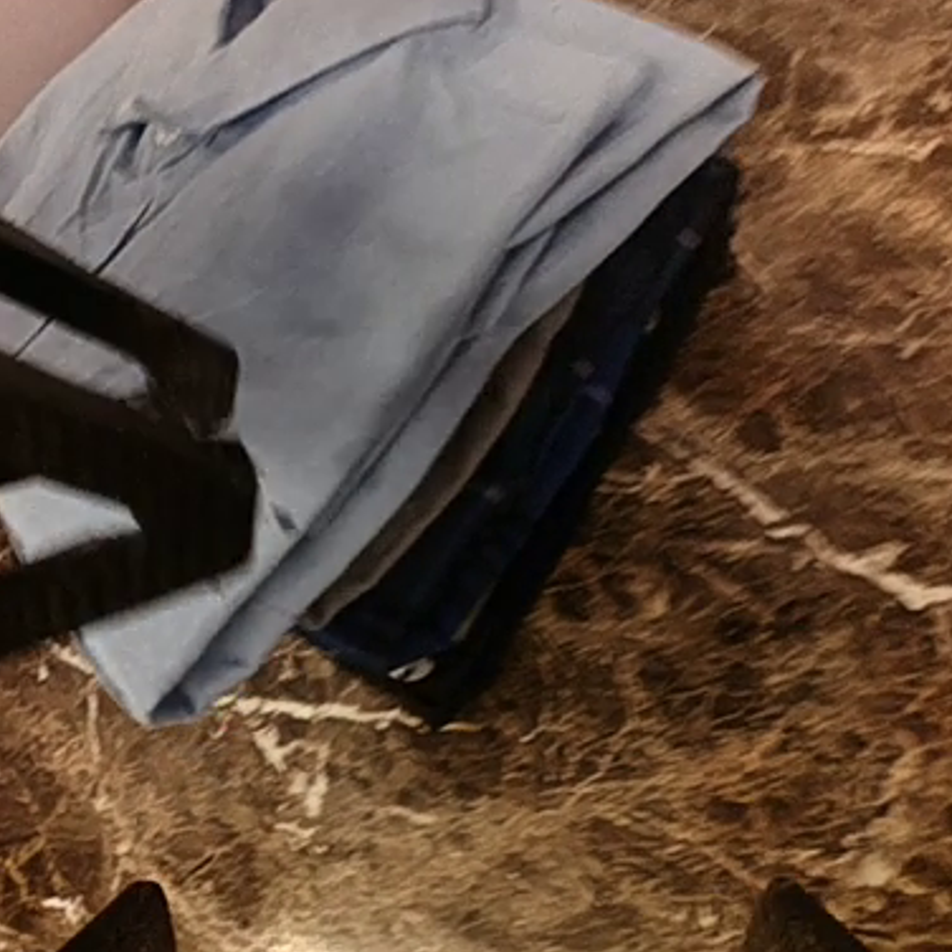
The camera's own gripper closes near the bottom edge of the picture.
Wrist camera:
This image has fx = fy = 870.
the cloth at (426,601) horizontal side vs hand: Left
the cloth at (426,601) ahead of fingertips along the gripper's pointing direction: 14.7 cm
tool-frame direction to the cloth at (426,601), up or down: Down
